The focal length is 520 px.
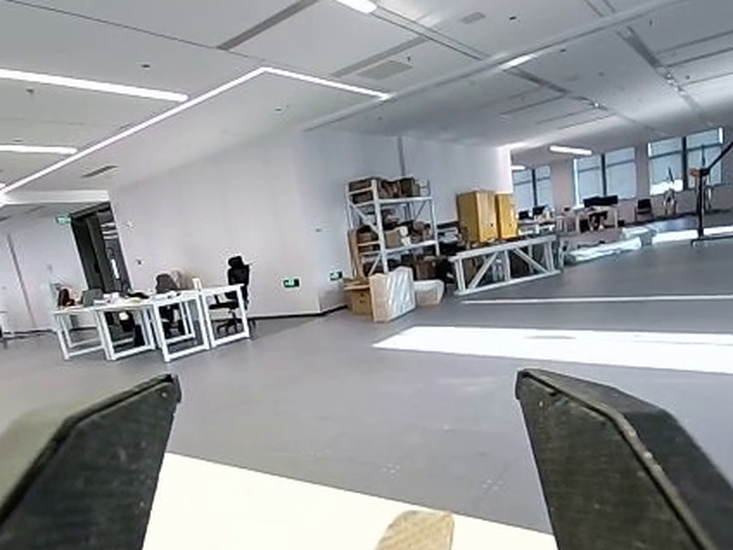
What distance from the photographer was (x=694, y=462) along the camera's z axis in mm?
58

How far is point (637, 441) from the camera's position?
0.063 metres

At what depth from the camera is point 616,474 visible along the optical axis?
65mm

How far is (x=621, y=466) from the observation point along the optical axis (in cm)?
6.5

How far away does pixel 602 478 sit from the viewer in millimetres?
68

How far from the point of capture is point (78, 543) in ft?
0.210

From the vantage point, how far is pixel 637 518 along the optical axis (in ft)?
0.197
